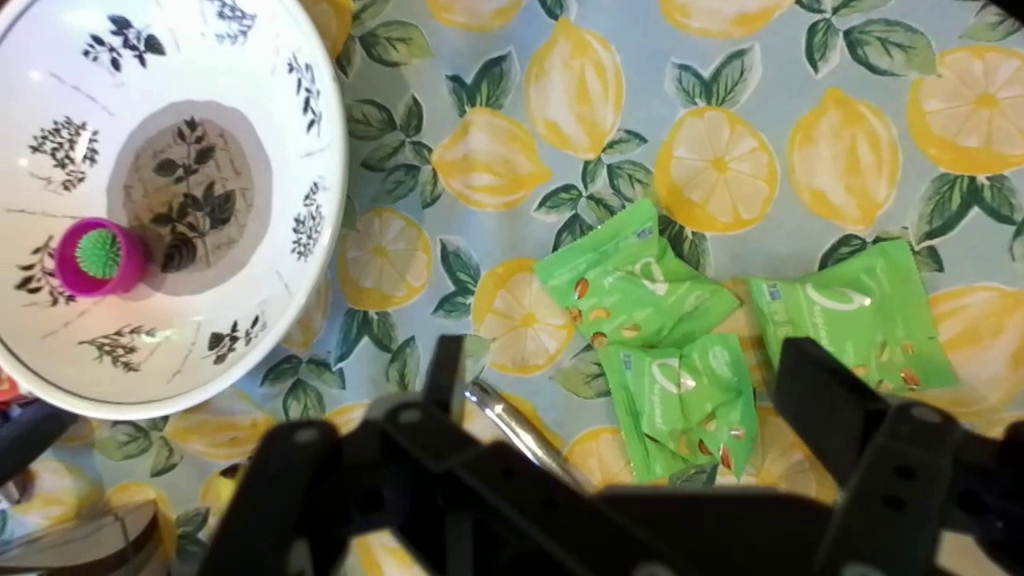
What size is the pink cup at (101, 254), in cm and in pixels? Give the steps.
Physical size ≈ 5.9 cm
Endpoints: (101, 218), (101, 295)
Apparent size = 295 − 218 = 77 px
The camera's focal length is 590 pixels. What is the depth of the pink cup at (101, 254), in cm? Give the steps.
Depth = focal length × physical size / apparent size = 590 × 5.9 / 77 = 45.2 cm
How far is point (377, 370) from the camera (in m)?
0.412
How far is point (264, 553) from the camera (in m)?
0.081
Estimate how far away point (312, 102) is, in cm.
41.5
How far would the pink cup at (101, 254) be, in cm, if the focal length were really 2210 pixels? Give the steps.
Depth = focal length × physical size / apparent size = 2210 × 5.9 / 77 = 169.3 cm
